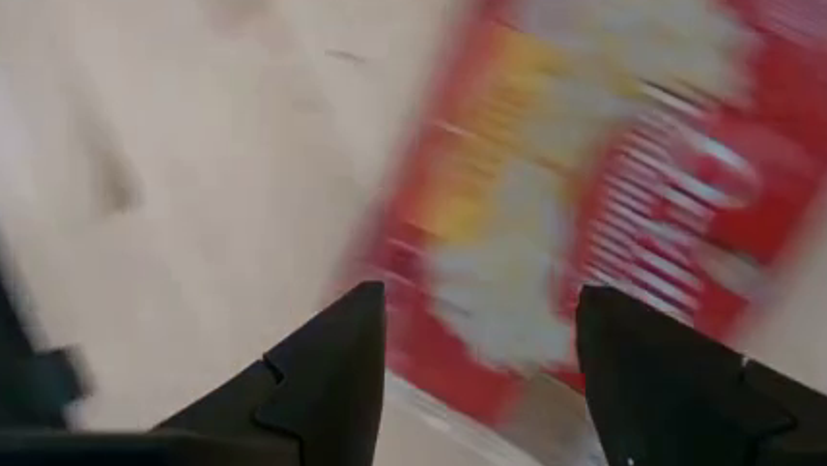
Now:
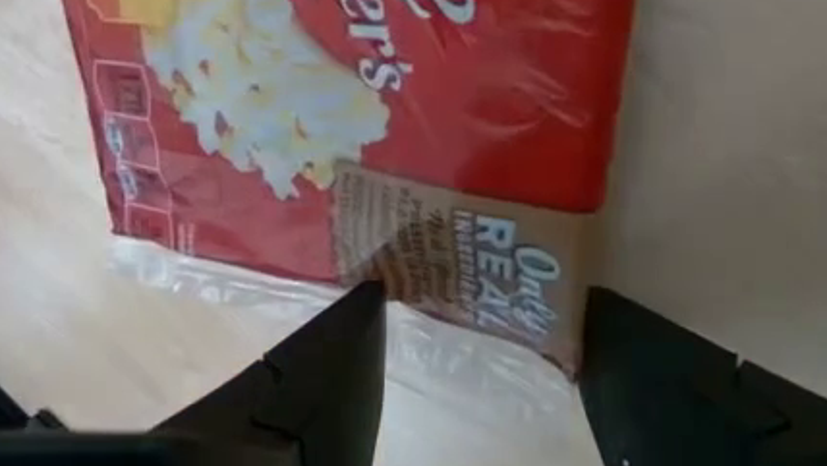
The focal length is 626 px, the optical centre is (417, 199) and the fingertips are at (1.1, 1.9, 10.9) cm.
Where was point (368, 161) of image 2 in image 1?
[559, 375]
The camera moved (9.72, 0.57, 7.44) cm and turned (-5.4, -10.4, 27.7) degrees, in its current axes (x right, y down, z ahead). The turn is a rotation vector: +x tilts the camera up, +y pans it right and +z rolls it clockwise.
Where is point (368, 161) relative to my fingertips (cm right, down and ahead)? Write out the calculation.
Same point in image 1: (559, 375)
Lens distortion: small
With the camera's turn undone = (559, 375) rotated by (5.4, 10.4, -27.7) degrees = (734, 207)
Parallax in x = 734 − 368 = 366 px
Pixels from centre = 734 − 417 = 317 px
Depth = (focal length × move right − pixels from centre × move ahead) / parallax = (626 × 9.72 − 317 × 7.44) / 366 = (6084.72 − 2358.48) / 366 = 3726.24 / 366 = 10.2 cm
Right of the camera = (x − centre x) × depth / focal length = (368 − 417) × 10.2 / 626 = -0.8 cm
Down from the camera = (y − centre y) × depth / focal length = (161 − 199) × 10.2 / 626 = -0.6 cm
Offset = (right, down, depth) − fingertips = (-0.8, -0.6, 10.2) − (1.1, 1.9, 10.9) = (-1.9, -2.5, -0.7) cm
Between the fingers? no
